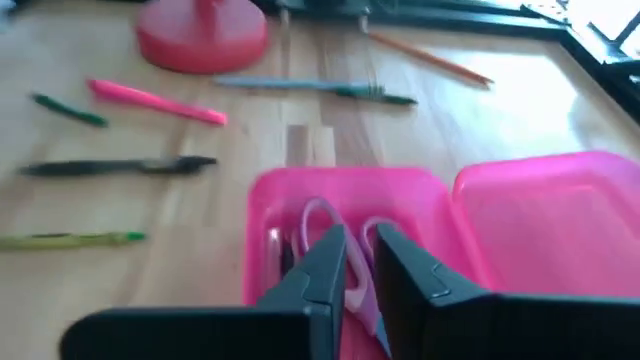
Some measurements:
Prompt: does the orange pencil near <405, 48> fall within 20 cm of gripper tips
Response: no

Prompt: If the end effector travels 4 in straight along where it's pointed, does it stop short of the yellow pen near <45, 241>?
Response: no

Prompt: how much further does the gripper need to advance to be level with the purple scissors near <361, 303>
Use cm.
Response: Roughly 6.3 cm.

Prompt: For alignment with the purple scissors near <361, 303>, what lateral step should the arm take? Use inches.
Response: Estimate: 0.4 in right.

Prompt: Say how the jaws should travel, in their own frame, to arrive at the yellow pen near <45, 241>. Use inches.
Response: The fingertips will meet the yellow pen near <45, 241> after a gripper-frame move of 7.5 in left, 2.0 in down and 3.3 in forward.

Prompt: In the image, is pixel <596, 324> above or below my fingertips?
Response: In the image, pixel <596, 324> is below the fingertips.

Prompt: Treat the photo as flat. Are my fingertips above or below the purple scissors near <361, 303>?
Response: In the photo, the fingertips are above the purple scissors near <361, 303>.

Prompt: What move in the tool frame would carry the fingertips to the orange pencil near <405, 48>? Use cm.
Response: Move 9.3 cm right, 7.2 cm up and 36.1 cm forward.

